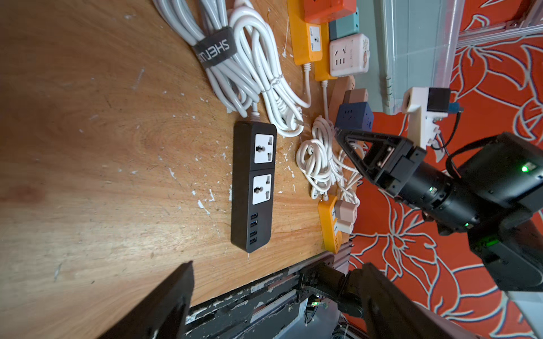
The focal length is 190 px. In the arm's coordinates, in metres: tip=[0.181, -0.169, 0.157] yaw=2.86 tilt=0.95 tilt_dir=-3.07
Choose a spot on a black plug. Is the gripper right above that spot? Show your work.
Black plug: pixel (255, 136)
Spot straight below the gripper: (157, 204)
Offset right in the image ≈ 0.101 m
Offset up in the image ≈ 0.057 m
Image right, in the arm's axes = (cos(yaw), sin(yaw)) = (cos(2.86), sin(2.86)) = (-0.961, 0.278)
Image up, in the arm's axes = (-sin(yaw), cos(yaw)) = (-0.278, -0.961)
Move = offset right * image right + offset up * image up = 0.101 * (-0.961, 0.278) + 0.057 * (-0.278, -0.961) = (-0.113, -0.027) m
New position = tip + move = (0.181, -0.169) + (-0.113, -0.027) = (0.068, -0.196) m
Distance to move = sqrt((-0.113)^2 + (-0.027)^2) = 0.116 m
Lined up (within 0.02 m)? 0.116 >= 0.02, so no
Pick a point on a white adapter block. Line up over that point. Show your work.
White adapter block: pixel (349, 48)
Spot straight below the gripper: (157, 204)
Offset right in the image ≈ 0.287 m
Offset up in the image ≈ 0.188 m
Image right, in the arm's axes = (cos(yaw), sin(yaw)) = (cos(2.86), sin(2.86)) = (-0.961, 0.278)
Image up, in the arm's axes = (-sin(yaw), cos(yaw)) = (-0.278, -0.961)
Move = offset right * image right + offset up * image up = 0.287 * (-0.961, 0.278) + 0.188 * (-0.278, -0.961) = (-0.328, -0.101) m
New position = tip + move = (0.181, -0.169) + (-0.328, -0.101) = (-0.147, -0.270) m
Distance to move = sqrt((-0.328)^2 + (-0.101)^2) = 0.343 m
Lined up to begin with (within 0.02 m)? 0.343 >= 0.02, so no
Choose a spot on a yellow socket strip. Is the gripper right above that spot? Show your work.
Yellow socket strip: pixel (327, 206)
Spot straight below the gripper: (157, 204)
Offset right in the image ≈ 0.336 m
Offset up in the image ≈ -0.104 m
Image right, in the arm's axes = (cos(yaw), sin(yaw)) = (cos(2.86), sin(2.86)) = (-0.961, 0.278)
Image up, in the arm's axes = (-sin(yaw), cos(yaw)) = (-0.278, -0.961)
Move = offset right * image right + offset up * image up = 0.336 * (-0.961, 0.278) + (-0.104) * (-0.278, -0.961) = (-0.294, 0.193) m
New position = tip + move = (0.181, -0.169) + (-0.294, 0.193) = (-0.113, 0.024) m
Distance to move = sqrt((-0.294)^2 + 0.193^2) = 0.352 m
Lined up (within 0.02 m)? 0.352 >= 0.02, so no
